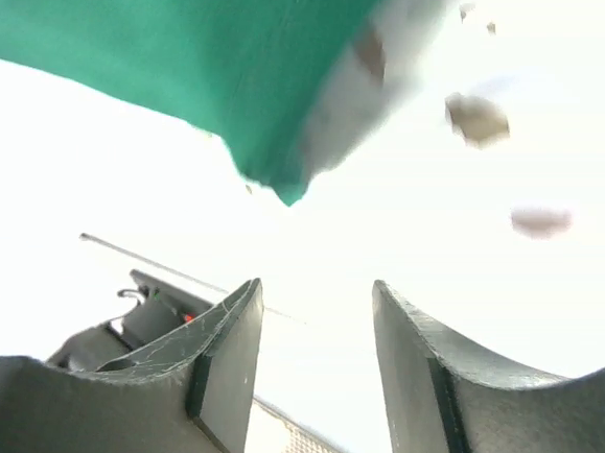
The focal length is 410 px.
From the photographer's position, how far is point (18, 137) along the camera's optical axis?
514mm

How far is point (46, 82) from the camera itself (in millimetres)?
336

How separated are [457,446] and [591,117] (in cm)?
9.3

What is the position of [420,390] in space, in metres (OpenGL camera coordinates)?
(0.023, -0.032, -0.077)

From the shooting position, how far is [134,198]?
38.7 cm

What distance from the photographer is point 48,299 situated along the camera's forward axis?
2.278 ft

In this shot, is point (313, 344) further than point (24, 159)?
No

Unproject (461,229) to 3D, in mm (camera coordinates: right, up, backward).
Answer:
(62, -1, -158)

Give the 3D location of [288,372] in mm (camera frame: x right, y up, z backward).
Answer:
(-14, -156, -436)

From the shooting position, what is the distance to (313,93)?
0.16 metres

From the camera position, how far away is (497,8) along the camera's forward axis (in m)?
0.10

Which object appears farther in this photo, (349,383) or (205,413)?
(349,383)

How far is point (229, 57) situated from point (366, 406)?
0.31m

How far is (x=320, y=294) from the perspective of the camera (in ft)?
0.89

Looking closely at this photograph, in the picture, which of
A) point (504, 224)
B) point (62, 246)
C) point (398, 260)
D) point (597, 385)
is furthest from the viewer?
point (62, 246)

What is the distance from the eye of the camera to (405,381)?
0.298 ft

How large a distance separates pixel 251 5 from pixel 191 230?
8.91 inches

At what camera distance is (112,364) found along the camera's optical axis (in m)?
0.07

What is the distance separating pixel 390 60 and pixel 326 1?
0.03 metres

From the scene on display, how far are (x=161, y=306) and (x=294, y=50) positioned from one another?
1.369 feet

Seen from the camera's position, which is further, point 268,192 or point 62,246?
point 62,246

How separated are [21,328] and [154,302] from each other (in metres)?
0.33

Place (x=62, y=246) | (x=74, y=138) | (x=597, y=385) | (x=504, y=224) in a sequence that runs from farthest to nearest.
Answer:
(x=62, y=246) > (x=74, y=138) > (x=504, y=224) > (x=597, y=385)
